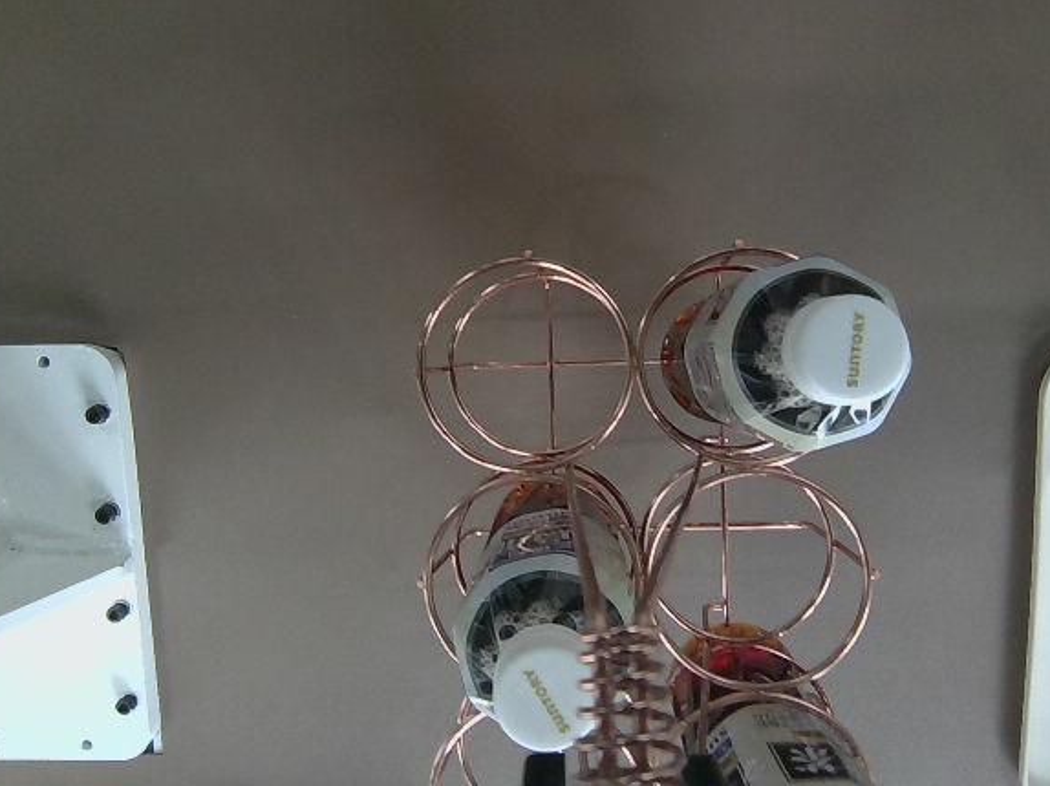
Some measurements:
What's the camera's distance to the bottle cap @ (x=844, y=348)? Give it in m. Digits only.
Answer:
0.246
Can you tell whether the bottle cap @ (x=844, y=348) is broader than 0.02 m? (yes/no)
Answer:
Yes.
